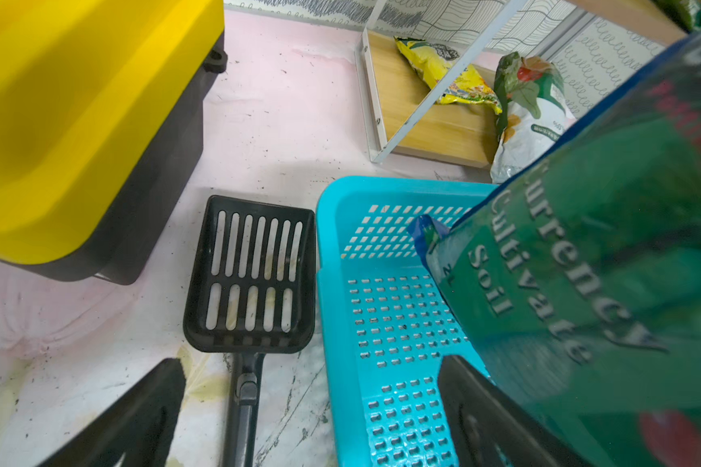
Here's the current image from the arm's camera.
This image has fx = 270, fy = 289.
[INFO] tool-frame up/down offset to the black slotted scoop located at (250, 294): down 7.7 cm
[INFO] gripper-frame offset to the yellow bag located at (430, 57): right 15.8 cm, up 10.5 cm and forward 35.0 cm
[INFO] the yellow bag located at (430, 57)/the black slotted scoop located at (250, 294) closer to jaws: black slotted scoop
